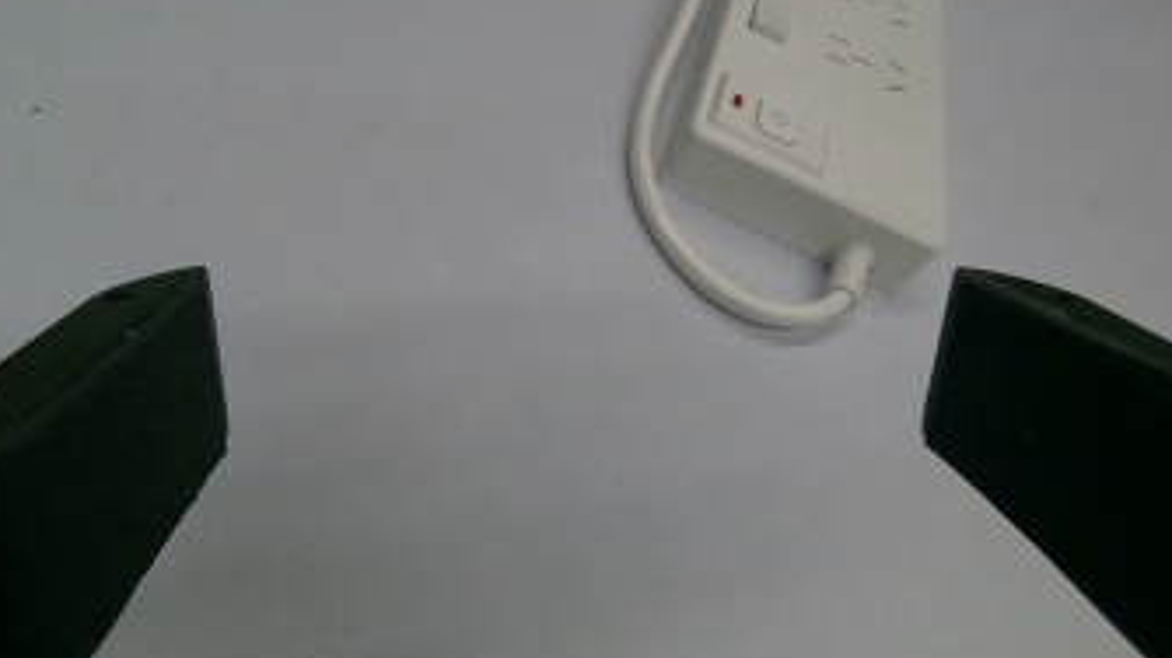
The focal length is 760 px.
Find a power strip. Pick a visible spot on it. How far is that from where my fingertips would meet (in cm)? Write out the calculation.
Where the fingertips would meet: pixel (592, 304), depth: about 11.2 cm
Power strip: pixel (806, 148), depth: about 23.0 cm
Forward = object depth - fingertip depth = 23.0 - 11.2 = 11.8 cm
Right of the fingertips: about 7.5 cm
Down from the fingertips: about -4.5 cm
Total distance = sqrt(forward^2 + right^2 + down^2) = sqrt(11.8^2 + 7.5^2 + (-4.5)^2) = 14.7 cm
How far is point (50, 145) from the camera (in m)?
0.185
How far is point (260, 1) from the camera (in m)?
0.233
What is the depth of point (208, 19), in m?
0.223
